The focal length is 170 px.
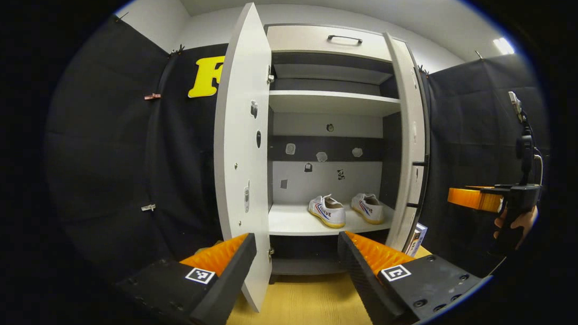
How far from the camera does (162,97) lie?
76.3 centimetres

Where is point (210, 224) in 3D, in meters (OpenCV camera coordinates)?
(-0.466, 0.422, 0.875)

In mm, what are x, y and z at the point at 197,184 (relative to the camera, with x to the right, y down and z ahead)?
(-516, 146, 853)

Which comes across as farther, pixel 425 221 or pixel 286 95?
pixel 425 221

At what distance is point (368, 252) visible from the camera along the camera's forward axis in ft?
0.321

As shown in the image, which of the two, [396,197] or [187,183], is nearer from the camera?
[396,197]

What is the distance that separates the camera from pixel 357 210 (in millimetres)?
590

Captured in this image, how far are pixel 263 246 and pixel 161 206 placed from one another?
774 millimetres

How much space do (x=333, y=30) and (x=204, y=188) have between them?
3.418ft

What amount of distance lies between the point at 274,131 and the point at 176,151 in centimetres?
59.4

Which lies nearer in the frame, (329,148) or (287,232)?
(287,232)

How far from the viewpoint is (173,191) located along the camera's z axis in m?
0.806

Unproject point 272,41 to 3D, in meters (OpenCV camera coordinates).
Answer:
(-0.058, -0.443, 0.414)

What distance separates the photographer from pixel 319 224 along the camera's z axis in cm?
51.2

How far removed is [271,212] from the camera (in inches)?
24.03

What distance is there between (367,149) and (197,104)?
3.144 ft

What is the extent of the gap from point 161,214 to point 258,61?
101.6 cm

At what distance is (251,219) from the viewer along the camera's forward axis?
0.299 m

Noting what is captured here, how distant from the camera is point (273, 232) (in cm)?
45.9

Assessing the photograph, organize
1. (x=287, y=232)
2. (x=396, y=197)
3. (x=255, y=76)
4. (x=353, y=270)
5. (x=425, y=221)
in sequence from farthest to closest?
(x=425, y=221), (x=396, y=197), (x=287, y=232), (x=255, y=76), (x=353, y=270)

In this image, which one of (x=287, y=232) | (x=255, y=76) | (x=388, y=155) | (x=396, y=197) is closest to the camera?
(x=255, y=76)

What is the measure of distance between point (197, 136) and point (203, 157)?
0.137m

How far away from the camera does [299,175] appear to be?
2.378ft
